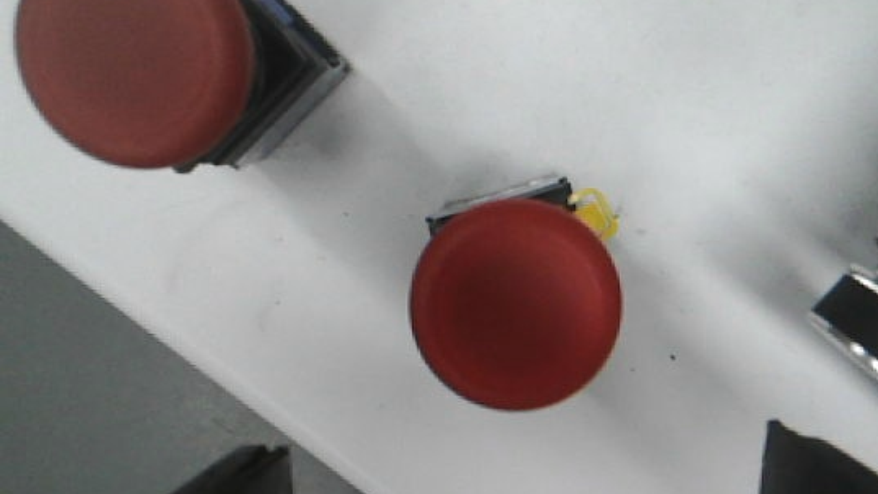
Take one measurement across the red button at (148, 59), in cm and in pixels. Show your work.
Real size ~ 3.8 cm
Edge pixels: (18, 59), (252, 59)
Size in pixels = 252 - 18 = 234 px
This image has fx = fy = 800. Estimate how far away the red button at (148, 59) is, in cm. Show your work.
Distance = focal length * real size / size in pixels = 800 * 3.8 / 234 = 13.0 cm
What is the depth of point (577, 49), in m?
0.205
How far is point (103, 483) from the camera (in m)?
1.085
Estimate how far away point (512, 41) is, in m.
0.204
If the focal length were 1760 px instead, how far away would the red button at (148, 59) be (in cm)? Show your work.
Distance = focal length * real size / size in pixels = 1760 * 3.8 / 234 = 28.6 cm
